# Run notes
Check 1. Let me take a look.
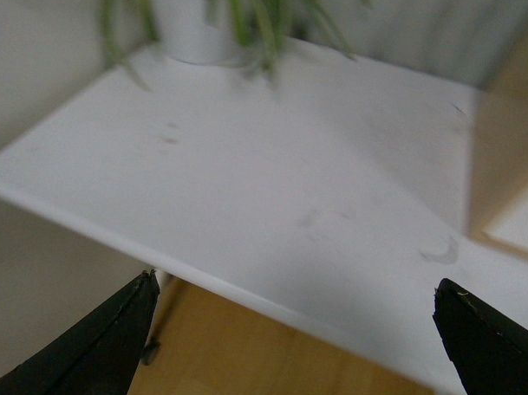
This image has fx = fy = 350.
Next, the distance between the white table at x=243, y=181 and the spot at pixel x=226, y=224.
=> Looks like 6.6 centimetres.
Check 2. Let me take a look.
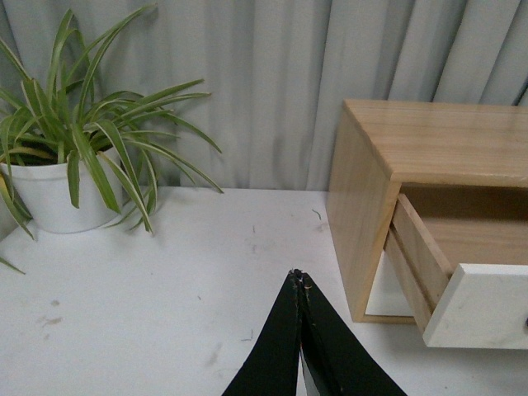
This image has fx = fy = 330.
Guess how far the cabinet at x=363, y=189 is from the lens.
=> I'd estimate 38.5 centimetres.
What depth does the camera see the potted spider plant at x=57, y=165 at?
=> 45.5 centimetres.
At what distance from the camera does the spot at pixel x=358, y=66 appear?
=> Looks like 53.1 centimetres.
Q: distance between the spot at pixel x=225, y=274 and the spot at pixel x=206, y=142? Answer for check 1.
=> I get 19.2 centimetres.
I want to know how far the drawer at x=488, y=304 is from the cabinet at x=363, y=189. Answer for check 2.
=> I get 18.9 centimetres.
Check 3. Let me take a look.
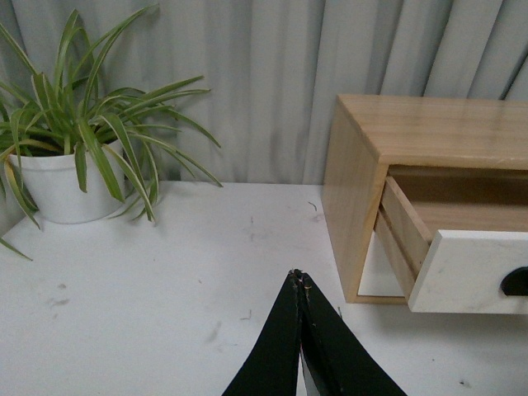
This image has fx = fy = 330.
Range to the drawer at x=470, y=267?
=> About 24.1 centimetres.
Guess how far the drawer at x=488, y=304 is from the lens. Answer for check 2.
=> 22.0 centimetres from the camera.
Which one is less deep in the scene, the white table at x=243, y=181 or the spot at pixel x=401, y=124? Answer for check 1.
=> The closer one is the white table at x=243, y=181.
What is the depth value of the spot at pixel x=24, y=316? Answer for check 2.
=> It's about 40.3 centimetres away.
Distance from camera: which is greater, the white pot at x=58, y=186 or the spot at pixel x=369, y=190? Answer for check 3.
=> The white pot at x=58, y=186 is deeper.
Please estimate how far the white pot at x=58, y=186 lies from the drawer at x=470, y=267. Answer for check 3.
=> About 54.5 centimetres.
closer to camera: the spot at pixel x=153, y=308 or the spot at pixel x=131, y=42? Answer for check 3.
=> The spot at pixel x=153, y=308.
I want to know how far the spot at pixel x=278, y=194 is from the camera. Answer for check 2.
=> About 67.7 centimetres from the camera.
